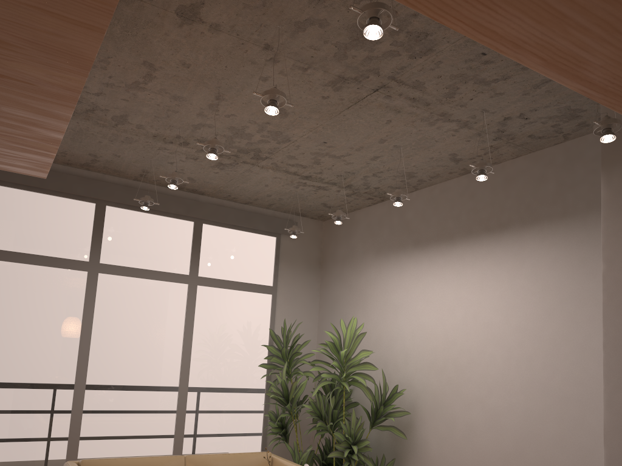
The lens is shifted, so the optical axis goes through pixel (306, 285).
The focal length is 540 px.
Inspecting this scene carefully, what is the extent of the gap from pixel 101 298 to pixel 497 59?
4.11 metres

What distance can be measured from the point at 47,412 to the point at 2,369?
1.82 ft

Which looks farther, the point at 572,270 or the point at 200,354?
the point at 200,354

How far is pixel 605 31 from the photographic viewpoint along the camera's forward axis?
1.69 m

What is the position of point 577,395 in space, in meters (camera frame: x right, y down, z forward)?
(1.84, 0.75, 3.64)

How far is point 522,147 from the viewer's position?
4097 millimetres

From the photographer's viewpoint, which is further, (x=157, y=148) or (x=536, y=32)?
(x=157, y=148)

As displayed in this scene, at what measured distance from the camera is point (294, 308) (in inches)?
253

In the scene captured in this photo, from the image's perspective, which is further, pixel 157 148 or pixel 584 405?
pixel 157 148

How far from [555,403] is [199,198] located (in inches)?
160

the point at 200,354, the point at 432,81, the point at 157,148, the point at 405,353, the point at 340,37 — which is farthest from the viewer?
the point at 200,354

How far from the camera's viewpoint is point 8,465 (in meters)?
4.78

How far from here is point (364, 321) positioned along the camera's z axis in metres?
5.79

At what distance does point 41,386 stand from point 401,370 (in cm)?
338

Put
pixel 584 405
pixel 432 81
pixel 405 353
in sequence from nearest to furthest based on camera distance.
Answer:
pixel 432 81 < pixel 584 405 < pixel 405 353

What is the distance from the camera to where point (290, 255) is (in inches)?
255

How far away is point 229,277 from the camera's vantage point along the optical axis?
6.02 m

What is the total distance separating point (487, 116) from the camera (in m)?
3.63

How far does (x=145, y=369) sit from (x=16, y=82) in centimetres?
394

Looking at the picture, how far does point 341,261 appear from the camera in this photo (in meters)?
6.30

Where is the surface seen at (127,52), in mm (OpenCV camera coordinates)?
(-1045, -1353, 3117)

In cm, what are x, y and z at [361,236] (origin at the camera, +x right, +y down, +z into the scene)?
(61, -54, 602)

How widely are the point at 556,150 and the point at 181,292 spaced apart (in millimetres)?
3792
